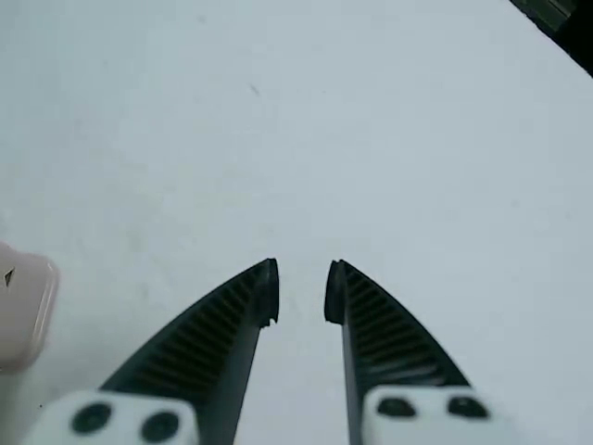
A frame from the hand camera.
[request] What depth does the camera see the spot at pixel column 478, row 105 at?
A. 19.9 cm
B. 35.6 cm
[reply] B
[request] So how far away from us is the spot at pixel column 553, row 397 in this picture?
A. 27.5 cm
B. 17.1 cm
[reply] A
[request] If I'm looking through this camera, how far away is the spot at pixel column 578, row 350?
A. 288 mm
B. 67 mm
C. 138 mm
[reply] A
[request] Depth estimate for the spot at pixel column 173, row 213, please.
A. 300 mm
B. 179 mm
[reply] A
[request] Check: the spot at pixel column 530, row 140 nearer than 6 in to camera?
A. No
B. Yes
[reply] A
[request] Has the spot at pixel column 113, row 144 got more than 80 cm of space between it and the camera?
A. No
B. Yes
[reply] A
